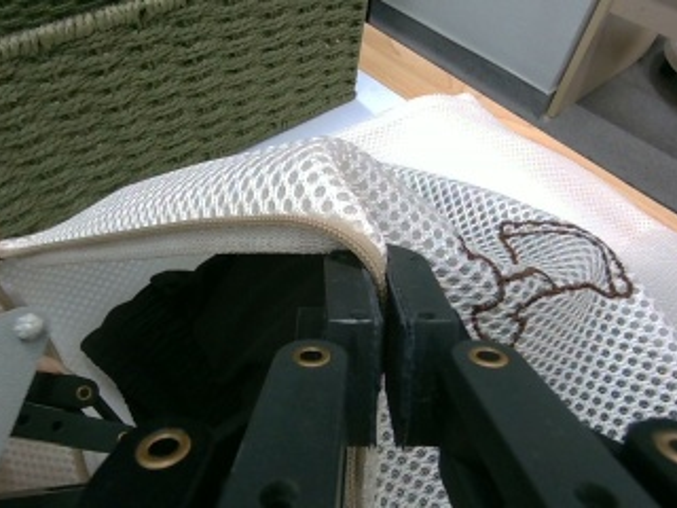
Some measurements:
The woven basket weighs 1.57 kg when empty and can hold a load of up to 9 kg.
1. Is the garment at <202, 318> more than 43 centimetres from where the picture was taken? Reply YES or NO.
NO
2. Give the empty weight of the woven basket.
1.57 kg
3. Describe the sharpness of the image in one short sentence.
The image is slightly soft and grainy, but the main objects are clear.
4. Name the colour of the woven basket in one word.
Green
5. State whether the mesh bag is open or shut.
Open, held by the gripper
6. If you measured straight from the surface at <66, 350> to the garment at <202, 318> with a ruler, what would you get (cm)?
6.3 centimetres
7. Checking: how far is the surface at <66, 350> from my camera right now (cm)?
20.4 centimetres
